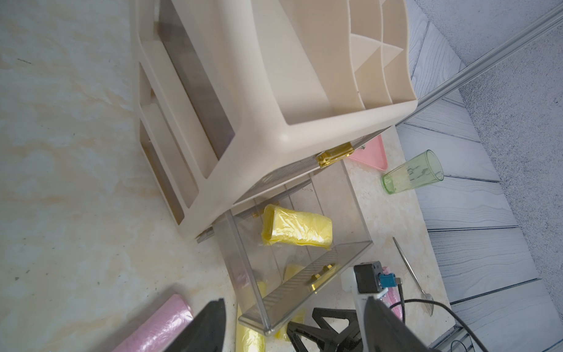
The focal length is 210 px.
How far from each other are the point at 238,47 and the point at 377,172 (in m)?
0.619

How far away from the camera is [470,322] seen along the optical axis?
0.595 meters

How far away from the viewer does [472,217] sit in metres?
0.622

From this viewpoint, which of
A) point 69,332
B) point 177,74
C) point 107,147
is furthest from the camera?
point 107,147

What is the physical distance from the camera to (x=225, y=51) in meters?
0.102

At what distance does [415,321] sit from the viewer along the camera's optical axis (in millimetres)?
482

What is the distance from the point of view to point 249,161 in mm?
103

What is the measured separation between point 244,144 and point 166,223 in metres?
0.236

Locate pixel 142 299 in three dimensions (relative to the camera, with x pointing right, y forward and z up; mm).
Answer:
(-161, 238, -134)

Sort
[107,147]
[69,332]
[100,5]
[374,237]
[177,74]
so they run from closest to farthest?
[177,74]
[69,332]
[107,147]
[100,5]
[374,237]

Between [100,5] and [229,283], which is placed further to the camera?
[100,5]

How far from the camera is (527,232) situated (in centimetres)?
52.6

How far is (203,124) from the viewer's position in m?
0.167

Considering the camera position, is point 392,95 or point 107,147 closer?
point 392,95

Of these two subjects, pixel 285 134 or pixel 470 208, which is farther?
pixel 470 208

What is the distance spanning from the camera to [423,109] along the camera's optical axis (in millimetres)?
760

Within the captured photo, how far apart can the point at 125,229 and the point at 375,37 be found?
1.063ft

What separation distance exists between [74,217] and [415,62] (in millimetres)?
839

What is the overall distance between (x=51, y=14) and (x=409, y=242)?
833mm

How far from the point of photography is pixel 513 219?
0.551m

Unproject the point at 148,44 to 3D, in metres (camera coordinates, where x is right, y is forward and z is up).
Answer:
(-0.099, 0.165, 0.092)

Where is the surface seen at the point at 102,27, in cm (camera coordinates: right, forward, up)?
(-26.3, 33.0, 20.5)
